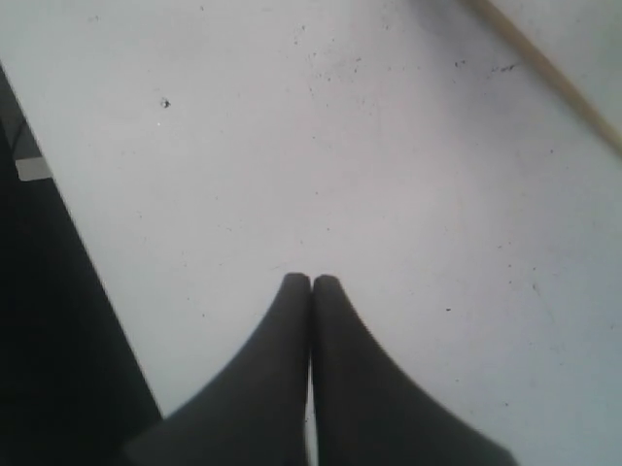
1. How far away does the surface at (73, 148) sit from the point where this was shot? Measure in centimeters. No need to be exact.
I'd say 29cm.
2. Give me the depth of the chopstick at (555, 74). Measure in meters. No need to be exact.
That's 0.26m.
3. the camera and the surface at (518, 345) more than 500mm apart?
nope
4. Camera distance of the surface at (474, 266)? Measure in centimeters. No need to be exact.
Roughly 26cm.
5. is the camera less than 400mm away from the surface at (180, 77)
yep
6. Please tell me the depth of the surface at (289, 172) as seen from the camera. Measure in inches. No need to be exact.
Somewhere near 11in.
